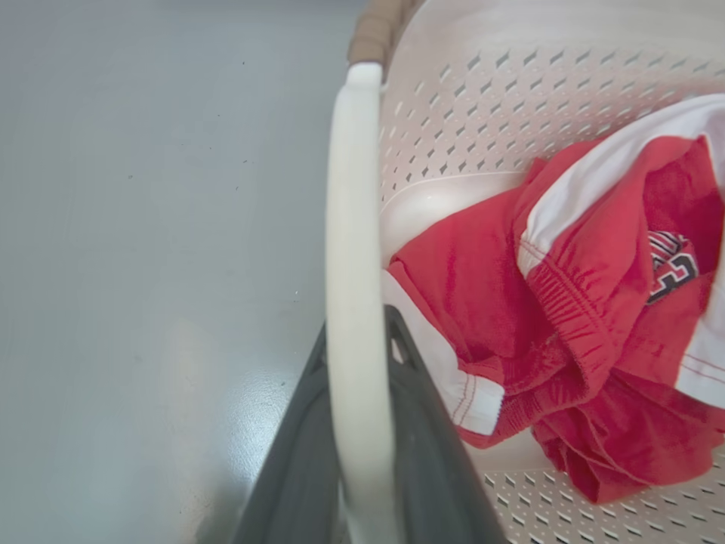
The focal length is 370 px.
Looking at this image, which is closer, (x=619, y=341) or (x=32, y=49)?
(x=619, y=341)

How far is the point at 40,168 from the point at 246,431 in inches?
12.82

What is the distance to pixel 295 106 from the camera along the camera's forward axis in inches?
16.06

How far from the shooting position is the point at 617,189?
17.2cm

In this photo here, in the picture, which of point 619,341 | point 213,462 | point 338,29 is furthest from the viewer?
point 338,29

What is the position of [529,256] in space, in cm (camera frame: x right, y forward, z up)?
(7.9, 17.5, 0.8)

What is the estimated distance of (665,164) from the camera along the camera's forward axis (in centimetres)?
18.1

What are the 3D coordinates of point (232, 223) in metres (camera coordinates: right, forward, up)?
(-0.131, 0.381, 0.050)

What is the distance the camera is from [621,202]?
0.540 feet

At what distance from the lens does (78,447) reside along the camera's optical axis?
12.79 inches

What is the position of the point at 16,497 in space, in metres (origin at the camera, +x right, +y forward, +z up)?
(-0.308, 0.310, -0.200)

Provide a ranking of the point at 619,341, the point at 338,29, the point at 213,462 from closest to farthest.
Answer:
the point at 619,341
the point at 213,462
the point at 338,29

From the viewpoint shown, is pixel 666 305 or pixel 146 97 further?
pixel 146 97

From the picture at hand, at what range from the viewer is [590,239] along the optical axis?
0.161 m

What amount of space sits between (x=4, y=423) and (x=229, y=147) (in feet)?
1.088

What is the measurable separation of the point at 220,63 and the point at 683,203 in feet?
1.417

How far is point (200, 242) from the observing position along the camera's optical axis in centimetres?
37.3

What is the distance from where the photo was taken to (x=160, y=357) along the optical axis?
0.348m

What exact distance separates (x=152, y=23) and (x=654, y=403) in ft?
1.799

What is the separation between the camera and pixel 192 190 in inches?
14.97

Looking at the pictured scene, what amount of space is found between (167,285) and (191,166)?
12.3cm

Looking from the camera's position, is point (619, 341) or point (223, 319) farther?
point (223, 319)
